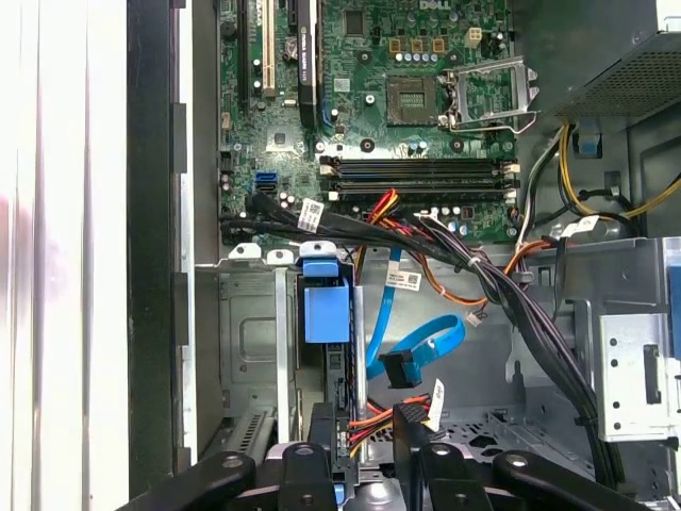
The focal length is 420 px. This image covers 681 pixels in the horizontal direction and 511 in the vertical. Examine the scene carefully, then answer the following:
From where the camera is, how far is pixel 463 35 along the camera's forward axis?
356 mm

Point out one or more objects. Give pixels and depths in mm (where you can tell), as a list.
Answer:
- blue flat wire [434, 346]
- black plug [402, 369]: 220 mm

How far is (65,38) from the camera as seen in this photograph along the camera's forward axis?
36.2cm

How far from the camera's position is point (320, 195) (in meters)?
0.343

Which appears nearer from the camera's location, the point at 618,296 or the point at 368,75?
the point at 618,296

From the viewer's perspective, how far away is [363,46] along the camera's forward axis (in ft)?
1.156

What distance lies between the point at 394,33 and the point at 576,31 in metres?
0.139

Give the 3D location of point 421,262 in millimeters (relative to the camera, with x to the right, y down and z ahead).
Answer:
(62, 2, 314)

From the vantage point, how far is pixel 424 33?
353mm

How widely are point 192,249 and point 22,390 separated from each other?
0.904ft

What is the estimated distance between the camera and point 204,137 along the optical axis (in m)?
0.296

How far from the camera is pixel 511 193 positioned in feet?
1.095

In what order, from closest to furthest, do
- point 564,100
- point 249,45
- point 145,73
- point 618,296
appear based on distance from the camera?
1. point 145,73
2. point 618,296
3. point 564,100
4. point 249,45

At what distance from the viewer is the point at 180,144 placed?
0.618 feet

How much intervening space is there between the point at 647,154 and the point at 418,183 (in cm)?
20.0

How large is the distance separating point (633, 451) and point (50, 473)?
41.9 centimetres

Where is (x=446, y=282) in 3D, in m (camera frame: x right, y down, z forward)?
(0.092, 0.019, 0.358)

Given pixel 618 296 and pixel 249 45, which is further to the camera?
pixel 249 45
